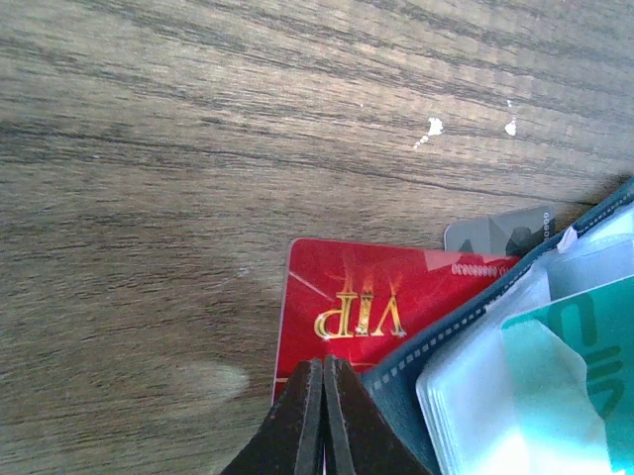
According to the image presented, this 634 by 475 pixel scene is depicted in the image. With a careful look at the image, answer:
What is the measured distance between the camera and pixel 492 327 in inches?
4.22

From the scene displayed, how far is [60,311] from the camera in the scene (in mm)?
73

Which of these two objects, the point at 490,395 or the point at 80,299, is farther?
the point at 490,395

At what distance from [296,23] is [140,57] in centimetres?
3.6

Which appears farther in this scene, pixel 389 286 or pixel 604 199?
pixel 604 199

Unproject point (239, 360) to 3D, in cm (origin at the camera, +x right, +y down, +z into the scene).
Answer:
(-1.9, 2.8, 9.0)

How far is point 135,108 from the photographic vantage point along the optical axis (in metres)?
0.076

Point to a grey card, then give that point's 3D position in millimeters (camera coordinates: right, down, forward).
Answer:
(499,229), at (59, -4, 127)

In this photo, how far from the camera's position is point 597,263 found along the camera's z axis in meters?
0.131

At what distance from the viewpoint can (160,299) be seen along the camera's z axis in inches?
3.19

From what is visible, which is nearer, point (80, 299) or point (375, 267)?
point (80, 299)

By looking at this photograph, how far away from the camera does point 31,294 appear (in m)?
0.071

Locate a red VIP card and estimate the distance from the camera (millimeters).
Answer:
(361,297), 103 millimeters

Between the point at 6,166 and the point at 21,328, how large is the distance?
29 mm

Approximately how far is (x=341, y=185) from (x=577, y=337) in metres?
0.079

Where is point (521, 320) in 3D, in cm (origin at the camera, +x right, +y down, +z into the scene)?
(5.5, 2.2, 10.6)

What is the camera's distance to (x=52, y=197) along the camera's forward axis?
0.071 m

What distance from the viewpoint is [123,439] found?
0.080 metres

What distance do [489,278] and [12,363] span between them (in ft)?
0.407
